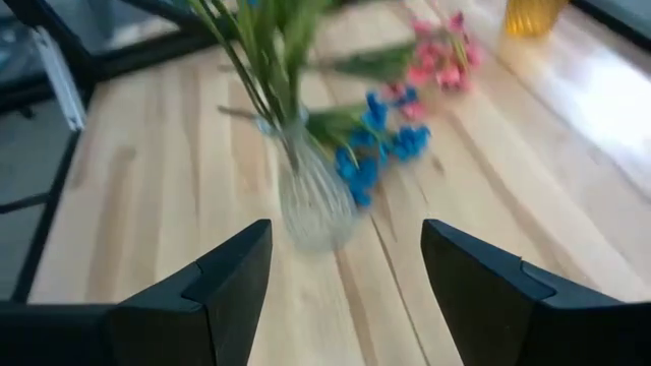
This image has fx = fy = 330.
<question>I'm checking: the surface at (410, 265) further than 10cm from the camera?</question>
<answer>yes</answer>
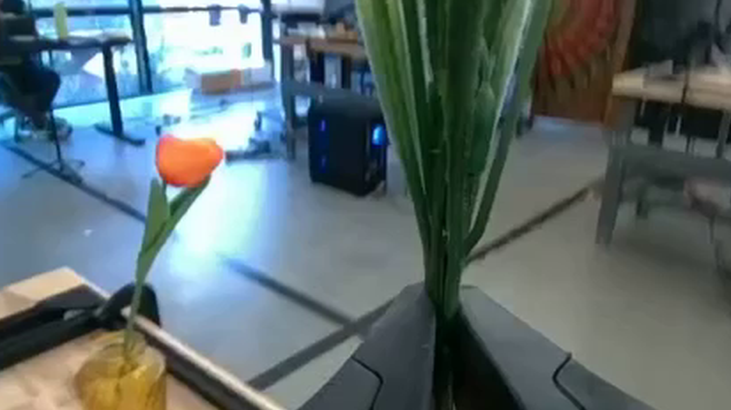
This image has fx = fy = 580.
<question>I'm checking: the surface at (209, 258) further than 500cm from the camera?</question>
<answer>no</answer>
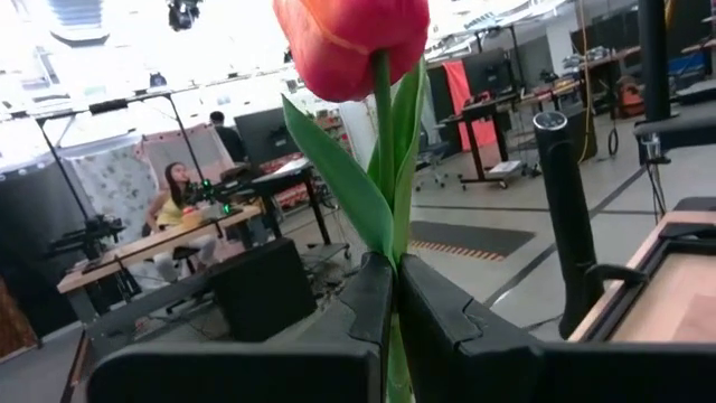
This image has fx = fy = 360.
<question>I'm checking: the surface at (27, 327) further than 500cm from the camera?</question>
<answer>no</answer>
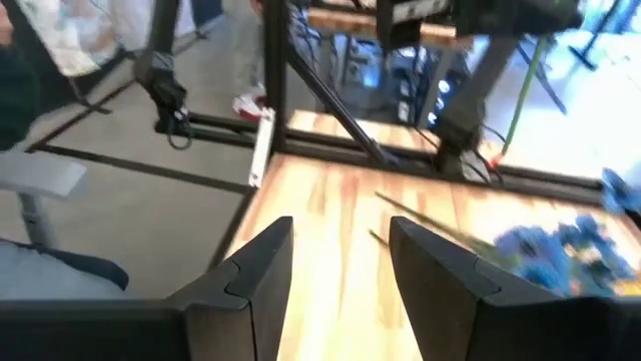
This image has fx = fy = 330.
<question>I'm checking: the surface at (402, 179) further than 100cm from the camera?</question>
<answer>no</answer>
